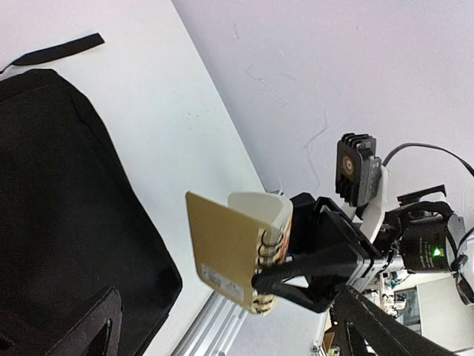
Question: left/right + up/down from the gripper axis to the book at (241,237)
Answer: Move 0.007 metres right and 0.028 metres down.

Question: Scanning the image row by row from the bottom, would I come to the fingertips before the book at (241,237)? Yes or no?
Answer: Yes.

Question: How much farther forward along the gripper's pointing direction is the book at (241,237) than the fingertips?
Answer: Roughly 0.074 metres ahead of the tips.

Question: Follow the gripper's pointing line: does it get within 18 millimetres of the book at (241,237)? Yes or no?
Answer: no

